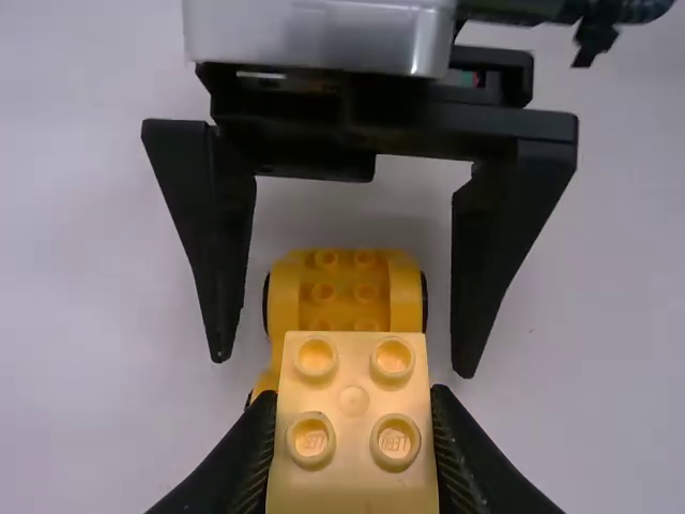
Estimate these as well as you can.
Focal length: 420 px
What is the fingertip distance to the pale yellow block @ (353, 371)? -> Around 0.4 in, I'd say.
